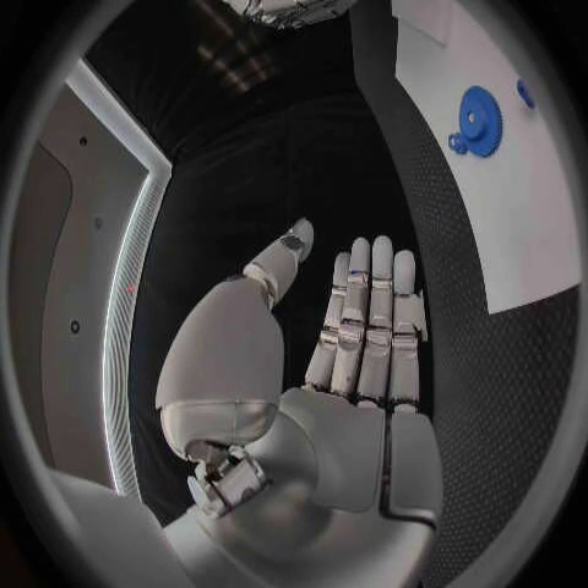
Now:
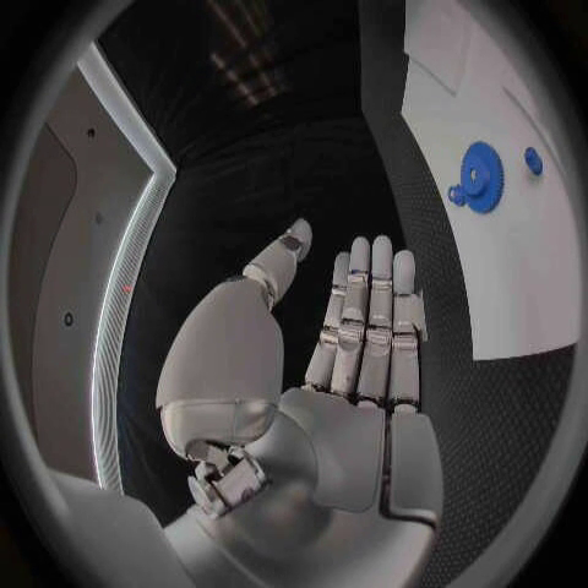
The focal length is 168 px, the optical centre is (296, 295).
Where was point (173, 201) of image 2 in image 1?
[171, 197]
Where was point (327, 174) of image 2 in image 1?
[325, 151]
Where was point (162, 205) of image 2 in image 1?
[160, 202]
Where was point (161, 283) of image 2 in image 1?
[164, 279]
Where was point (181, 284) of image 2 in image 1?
[185, 277]
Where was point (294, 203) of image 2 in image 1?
[293, 184]
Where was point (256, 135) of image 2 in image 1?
[250, 121]
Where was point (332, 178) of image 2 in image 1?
[330, 155]
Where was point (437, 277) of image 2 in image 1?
[444, 235]
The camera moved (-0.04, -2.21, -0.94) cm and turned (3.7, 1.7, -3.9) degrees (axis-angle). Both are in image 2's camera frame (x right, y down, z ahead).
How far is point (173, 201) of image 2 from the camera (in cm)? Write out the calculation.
Match in image 1: (171, 197)
Lens distortion: too large to triangulate
Depth by eye ≈ 115.7 cm
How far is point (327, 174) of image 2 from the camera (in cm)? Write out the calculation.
Match in image 1: (325, 151)
Lens distortion: too large to triangulate
Depth by eye ≈ 78.7 cm
